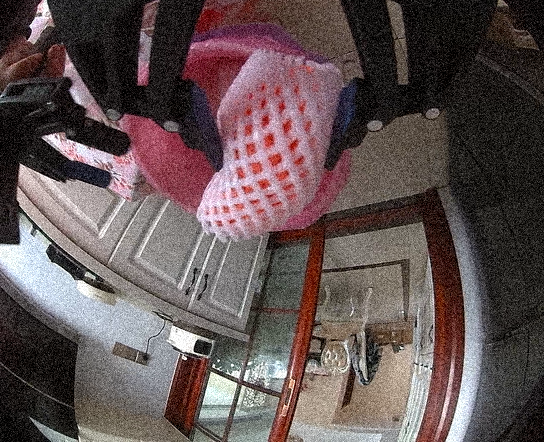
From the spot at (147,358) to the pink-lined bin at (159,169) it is 53.9 inches.
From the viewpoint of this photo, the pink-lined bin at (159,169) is 9.7 inches away.
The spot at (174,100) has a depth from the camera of 2.6 inches.
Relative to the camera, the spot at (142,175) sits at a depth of 15.3 inches.
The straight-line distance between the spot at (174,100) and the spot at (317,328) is 106.0 inches.
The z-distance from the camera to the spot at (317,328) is 90.1 inches.
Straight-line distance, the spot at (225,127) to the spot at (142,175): 15.2 inches.
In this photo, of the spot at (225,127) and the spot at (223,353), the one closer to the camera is the spot at (225,127).
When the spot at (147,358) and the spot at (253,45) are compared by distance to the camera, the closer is the spot at (253,45).
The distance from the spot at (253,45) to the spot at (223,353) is 60.3 inches.
